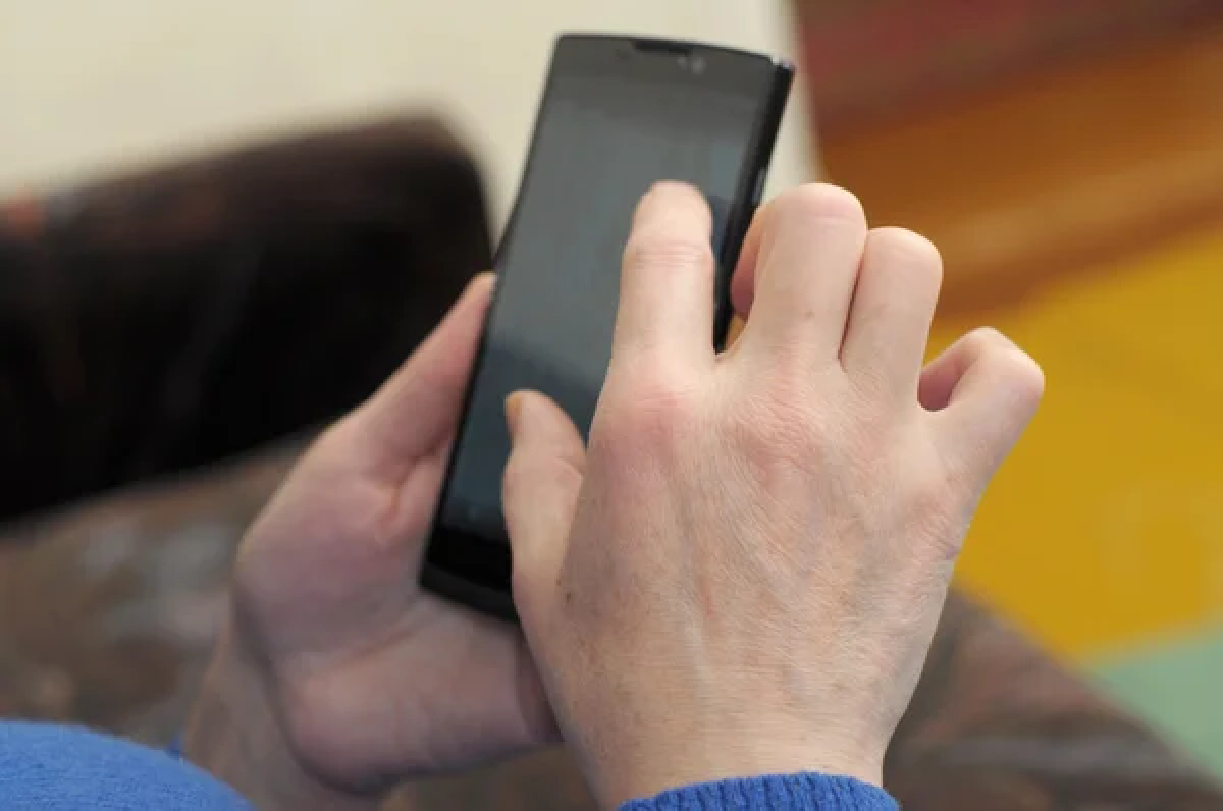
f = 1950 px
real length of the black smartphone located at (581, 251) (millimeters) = 130
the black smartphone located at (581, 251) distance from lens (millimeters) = 418
